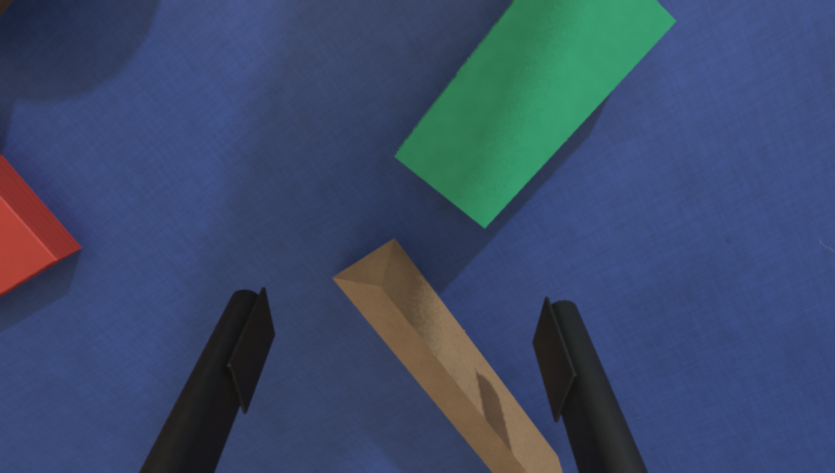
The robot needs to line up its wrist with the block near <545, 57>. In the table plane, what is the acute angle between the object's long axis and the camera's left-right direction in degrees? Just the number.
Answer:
52
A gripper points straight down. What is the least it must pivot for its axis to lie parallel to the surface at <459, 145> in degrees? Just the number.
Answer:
90
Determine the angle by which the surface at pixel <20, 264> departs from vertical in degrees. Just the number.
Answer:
90
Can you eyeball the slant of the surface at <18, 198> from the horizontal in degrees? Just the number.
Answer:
90
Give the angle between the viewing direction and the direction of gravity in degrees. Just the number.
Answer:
21
